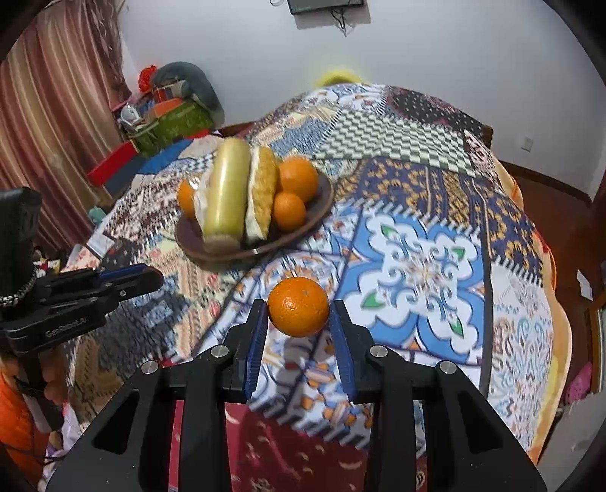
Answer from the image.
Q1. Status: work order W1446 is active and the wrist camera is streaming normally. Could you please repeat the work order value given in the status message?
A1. W1446

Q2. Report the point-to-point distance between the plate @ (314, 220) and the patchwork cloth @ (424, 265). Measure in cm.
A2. About 10.6 cm, straight-line.

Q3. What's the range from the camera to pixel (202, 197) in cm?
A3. Roughly 21.6 cm.

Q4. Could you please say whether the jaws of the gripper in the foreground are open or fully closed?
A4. Open, with a gap between them

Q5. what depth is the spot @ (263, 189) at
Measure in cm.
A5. The depth is 20.1 cm.

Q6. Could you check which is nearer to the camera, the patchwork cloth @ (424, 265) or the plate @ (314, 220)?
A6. The nearer one is the patchwork cloth.

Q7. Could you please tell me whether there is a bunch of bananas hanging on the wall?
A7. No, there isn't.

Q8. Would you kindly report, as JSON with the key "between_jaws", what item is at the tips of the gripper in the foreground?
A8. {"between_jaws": "a round orange fruit"}

